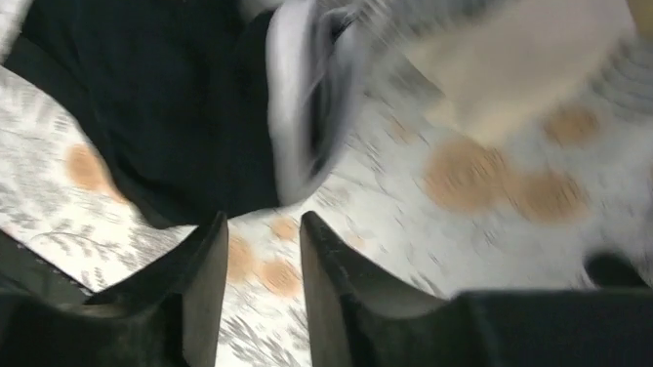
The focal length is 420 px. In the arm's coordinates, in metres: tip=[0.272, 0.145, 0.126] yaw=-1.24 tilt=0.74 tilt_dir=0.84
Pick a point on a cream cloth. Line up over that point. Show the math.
Cream cloth: pixel (512, 62)
Going straight down, the gripper lands at: (348, 151)
Offset right in the image ≈ 0.079 m
Offset up in the image ≈ 0.053 m
Image right, in the arm's axes = (cos(yaw), sin(yaw)) = (cos(-1.24), sin(-1.24)) = (0.325, -0.946)
Image up, in the arm's axes = (-sin(yaw), cos(yaw)) = (0.946, 0.325)
Move = offset right × image right + offset up × image up = 0.079 × (0.325, -0.946) + 0.053 × (0.946, 0.325) = (0.076, -0.058) m
Goal = tip + move = (0.272, 0.145) + (0.076, -0.058) = (0.348, 0.087) m
Length of the move = √(0.076² + (-0.058)²) = 0.096 m
Lined up before the move (within 0.02 m)? 0.096 ≥ 0.02, so no
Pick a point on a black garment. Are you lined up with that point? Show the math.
Black garment: pixel (147, 60)
Going straight down, the gripper lands at: (348, 151)
Offset right in the image ≈ -0.135 m
Offset up in the image ≈ 0.056 m
Image right, in the arm's axes = (cos(yaw), sin(yaw)) = (cos(-1.24), sin(-1.24)) = (0.325, -0.946)
Image up, in the arm's axes = (-sin(yaw), cos(yaw)) = (0.946, 0.325)
Move = offset right × image right + offset up × image up = -0.135 × (0.325, -0.946) + 0.056 × (0.946, 0.325) = (0.009, 0.146) m
Goal = tip + move = (0.272, 0.145) + (0.009, 0.146) = (0.281, 0.291) m
Length of the move = √(0.009² + 0.146²) = 0.146 m
Lined up (within 0.02 m)? 0.146 ≥ 0.02, so no
